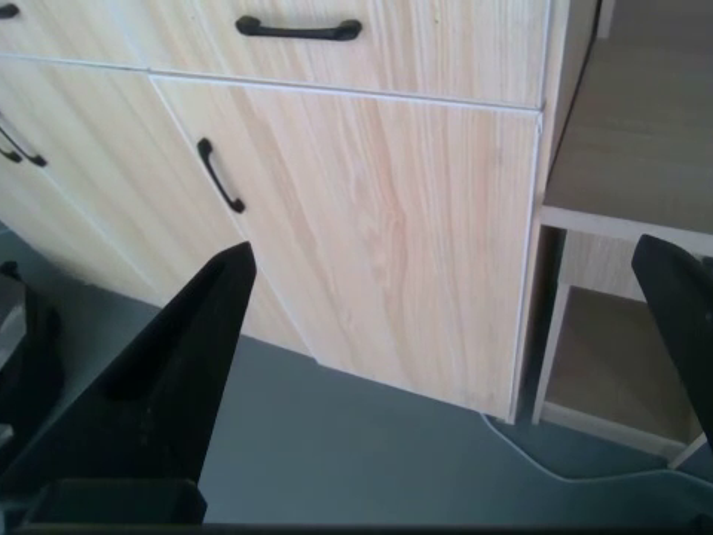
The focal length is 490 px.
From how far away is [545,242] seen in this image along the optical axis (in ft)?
1.78

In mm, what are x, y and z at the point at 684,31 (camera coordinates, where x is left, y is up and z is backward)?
(-423, 305, -593)

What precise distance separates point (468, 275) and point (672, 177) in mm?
251

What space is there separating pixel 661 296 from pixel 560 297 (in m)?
0.53

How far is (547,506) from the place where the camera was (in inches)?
35.27

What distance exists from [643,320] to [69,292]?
4.912 feet

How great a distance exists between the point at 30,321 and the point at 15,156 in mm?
457

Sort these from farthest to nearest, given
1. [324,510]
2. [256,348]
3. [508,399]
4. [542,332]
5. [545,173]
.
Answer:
1. [256,348]
2. [324,510]
3. [508,399]
4. [542,332]
5. [545,173]

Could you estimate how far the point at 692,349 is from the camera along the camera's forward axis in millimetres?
99

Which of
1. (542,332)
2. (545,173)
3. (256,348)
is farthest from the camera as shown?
(256,348)

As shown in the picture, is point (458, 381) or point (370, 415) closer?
point (458, 381)

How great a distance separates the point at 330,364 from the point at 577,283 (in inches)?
24.85

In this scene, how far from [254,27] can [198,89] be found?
13.7 centimetres

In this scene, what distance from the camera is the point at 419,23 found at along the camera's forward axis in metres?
0.38

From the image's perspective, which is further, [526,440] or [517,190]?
[526,440]

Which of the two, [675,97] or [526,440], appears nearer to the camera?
[675,97]

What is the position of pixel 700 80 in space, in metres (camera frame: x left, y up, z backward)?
(-0.401, 0.218, -0.533)

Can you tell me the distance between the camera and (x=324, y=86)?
473mm

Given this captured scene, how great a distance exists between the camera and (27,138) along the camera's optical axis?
31.58 inches

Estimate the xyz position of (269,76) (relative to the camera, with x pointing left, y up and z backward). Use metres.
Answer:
(0.085, 0.190, -0.492)

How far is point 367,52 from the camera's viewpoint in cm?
42.5

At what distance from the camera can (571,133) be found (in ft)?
1.71

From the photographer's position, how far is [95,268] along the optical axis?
1173 millimetres
